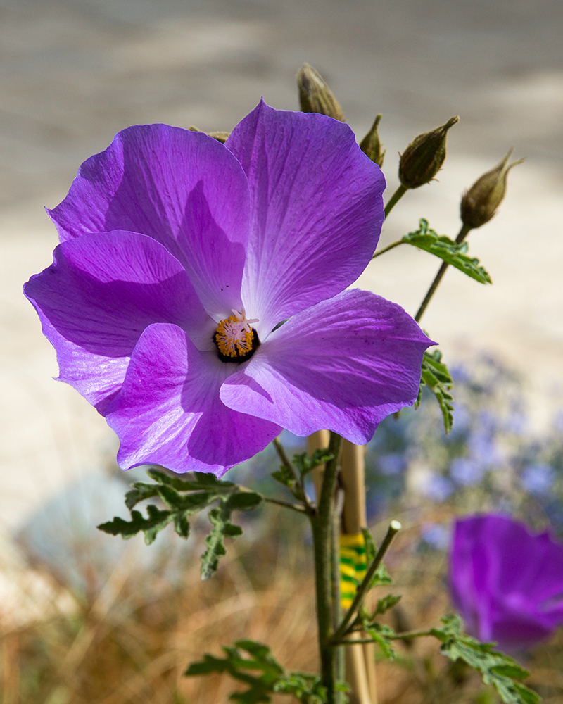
The distance of the lobed green leaf located at (x=446, y=250) from pixel (x=206, y=355) is about 6.8 centimetres.
Relative to the camera, the green stem located at (x=366, y=581) sits at a depth of 34.3 centimetres.
Between the large purple flower petal located at (x=304, y=211) and pixel (x=476, y=579), the distance is 21.4 centimetres.
Relative to the large purple flower petal located at (x=304, y=211), pixel (x=476, y=579) is further back by 16.5 centimetres.
Relative to the camera, pixel (x=310, y=296) sits at a depth of 29.9 centimetres.
Between pixel (x=226, y=217) and the green stem located at (x=366, y=581), the distance is 11.2 centimetres.
Seen from the camera, the lobed green leaf located at (x=446, y=250) lies at a depth of 31.9 centimetres.
The camera sees pixel (x=206, y=355) at a depth of 31.1 centimetres.
